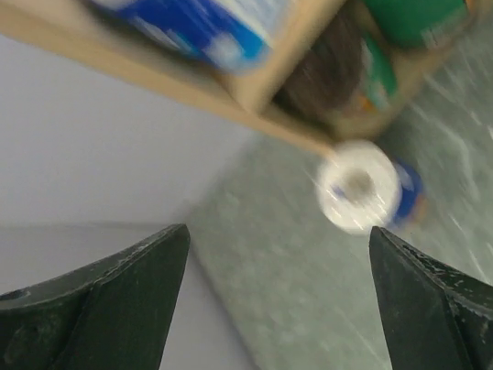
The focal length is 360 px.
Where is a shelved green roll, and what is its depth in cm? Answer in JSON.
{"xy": [420, 8], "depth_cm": 35.1}
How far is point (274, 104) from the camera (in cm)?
38.0
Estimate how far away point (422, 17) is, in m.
0.363
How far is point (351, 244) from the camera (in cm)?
53.0
